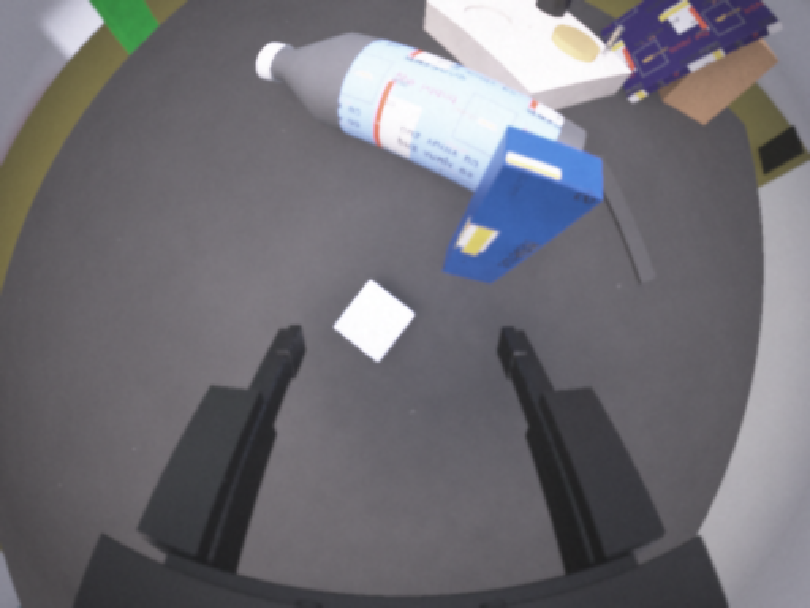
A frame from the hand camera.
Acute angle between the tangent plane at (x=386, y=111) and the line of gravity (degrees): 33
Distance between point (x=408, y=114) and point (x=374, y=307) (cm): 10.5
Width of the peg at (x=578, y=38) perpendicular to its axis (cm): 4.4
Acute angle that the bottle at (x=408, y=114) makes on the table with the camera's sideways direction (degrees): 29
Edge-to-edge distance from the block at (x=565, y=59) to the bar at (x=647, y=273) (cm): 5.0
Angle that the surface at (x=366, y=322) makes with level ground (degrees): 0
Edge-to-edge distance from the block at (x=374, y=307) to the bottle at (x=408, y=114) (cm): 7.4
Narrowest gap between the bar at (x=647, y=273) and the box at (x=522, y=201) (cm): 10.9
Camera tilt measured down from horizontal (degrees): 82
